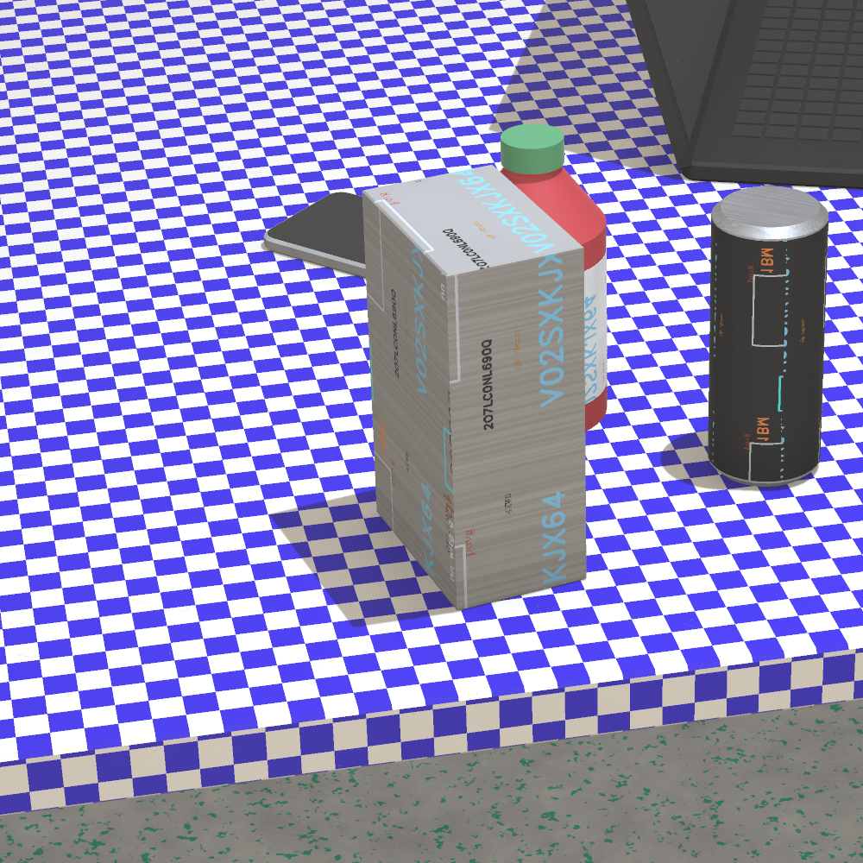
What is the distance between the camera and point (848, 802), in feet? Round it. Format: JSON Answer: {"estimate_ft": 9}
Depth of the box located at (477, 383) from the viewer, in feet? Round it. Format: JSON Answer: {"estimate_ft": 4}
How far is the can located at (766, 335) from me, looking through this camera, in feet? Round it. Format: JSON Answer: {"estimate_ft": 5}
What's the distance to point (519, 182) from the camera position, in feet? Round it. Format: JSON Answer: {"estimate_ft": 5}
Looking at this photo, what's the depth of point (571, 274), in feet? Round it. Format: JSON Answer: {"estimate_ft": 4}
